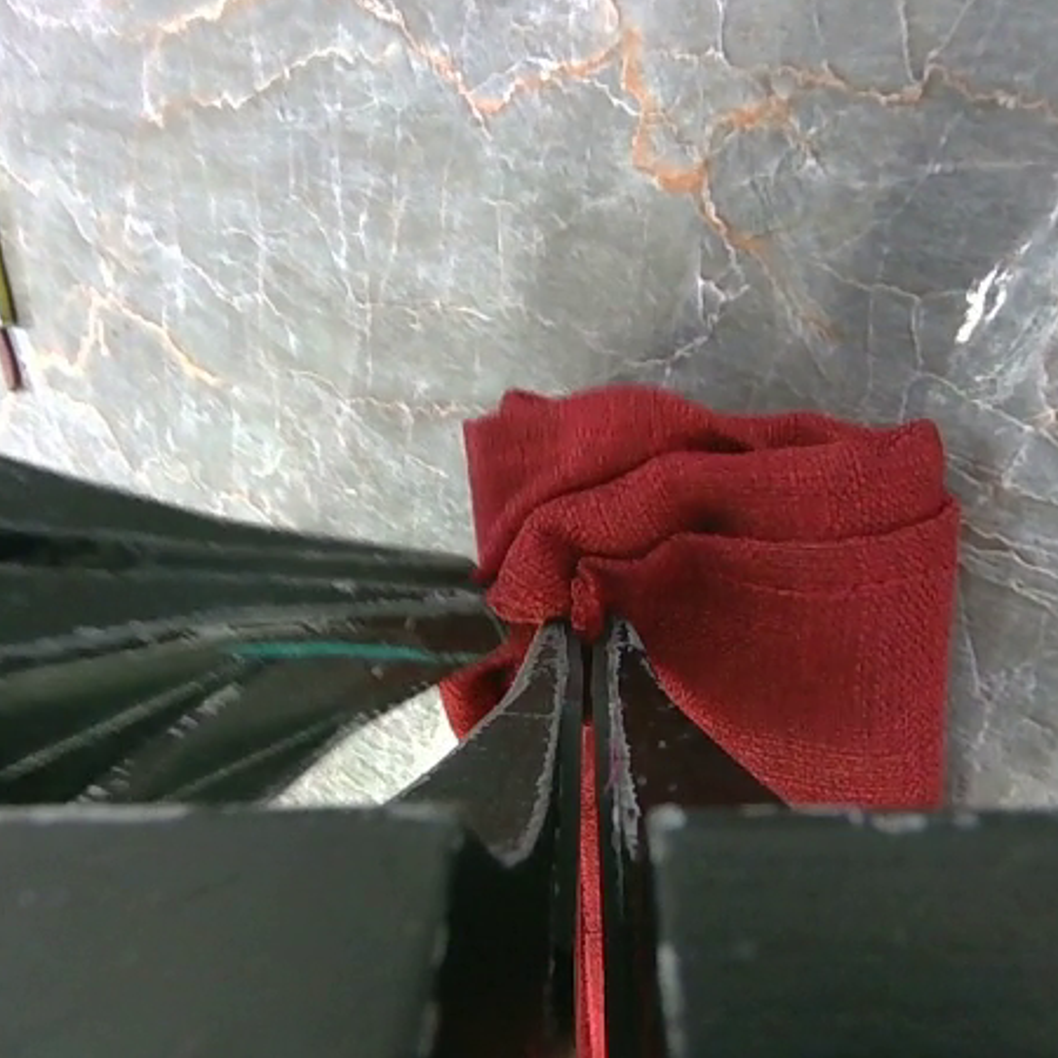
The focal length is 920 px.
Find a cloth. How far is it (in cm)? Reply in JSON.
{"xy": [774, 548], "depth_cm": 13.1}
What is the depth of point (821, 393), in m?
0.15
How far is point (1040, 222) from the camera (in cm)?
12.1
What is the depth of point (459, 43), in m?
0.18
